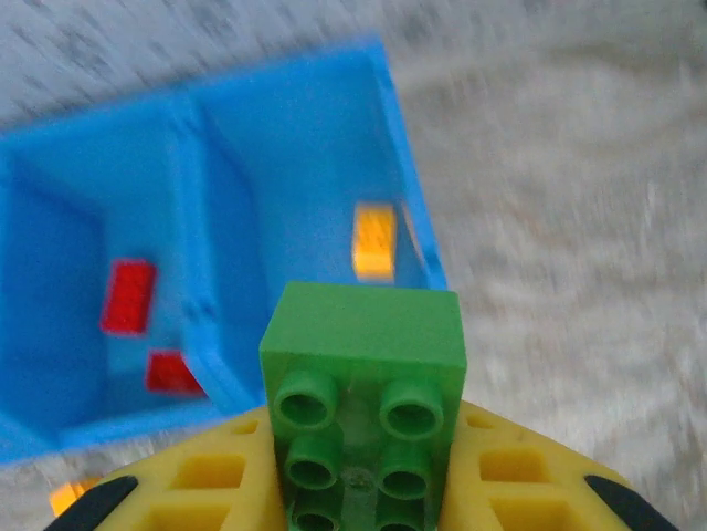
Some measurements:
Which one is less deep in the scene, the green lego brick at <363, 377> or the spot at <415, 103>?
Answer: The green lego brick at <363, 377>.
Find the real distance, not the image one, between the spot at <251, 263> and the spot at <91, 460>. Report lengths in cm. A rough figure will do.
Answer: 22 cm.
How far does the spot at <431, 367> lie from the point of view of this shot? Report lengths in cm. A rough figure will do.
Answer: 7 cm.
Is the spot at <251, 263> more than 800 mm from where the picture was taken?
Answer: No.
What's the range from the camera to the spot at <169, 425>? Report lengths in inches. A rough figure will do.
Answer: 12 in.
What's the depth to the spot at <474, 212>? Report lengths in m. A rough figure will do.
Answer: 0.38 m.
